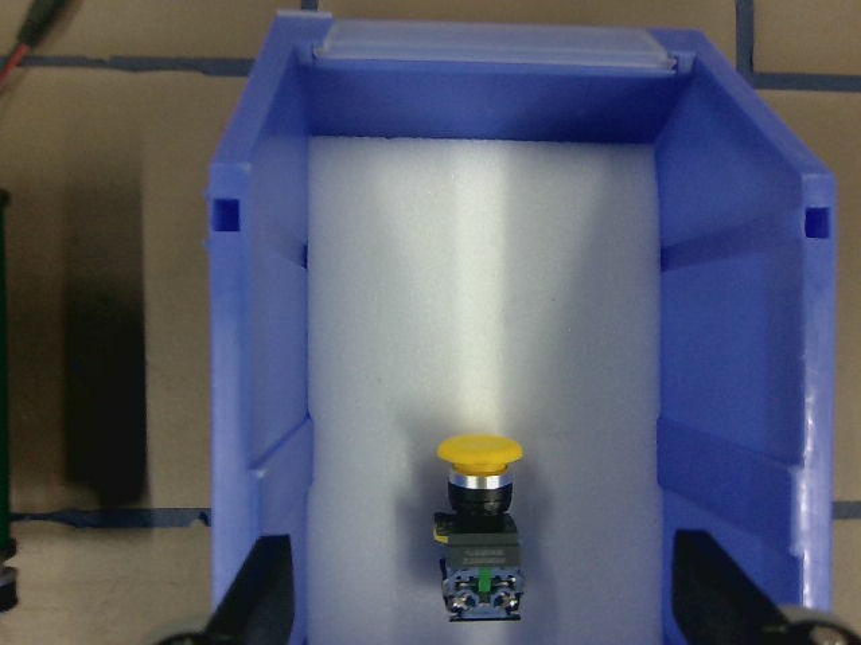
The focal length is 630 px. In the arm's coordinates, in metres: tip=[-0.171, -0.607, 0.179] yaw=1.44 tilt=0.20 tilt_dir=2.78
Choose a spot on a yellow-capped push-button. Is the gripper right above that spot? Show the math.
Yellow-capped push-button: pixel (479, 456)
Going straight down, the gripper lands at: (449, 473)
Offset right in the picture ≈ 0.013 m
Offset up in the picture ≈ 0.008 m
Picture right, in the arm's axes = (cos(yaw), sin(yaw)) = (cos(1.44), sin(1.44)) = (0.130, 0.991)
Picture up, in the arm's axes = (-sin(yaw), cos(yaw)) = (-0.991, 0.130)
Move = offset right · picture right + offset up · picture up = 0.013 · (0.130, 0.991) + 0.008 · (-0.991, 0.130) = (-0.006, 0.014) m
Target = tip + move = (-0.171, -0.607) + (-0.006, 0.014) = (-0.177, -0.593) m
Distance to move = √((-0.006)² + 0.014²) = 0.015 m
Lined up (within 0.02 m)? 0.015 < 0.02, so yes
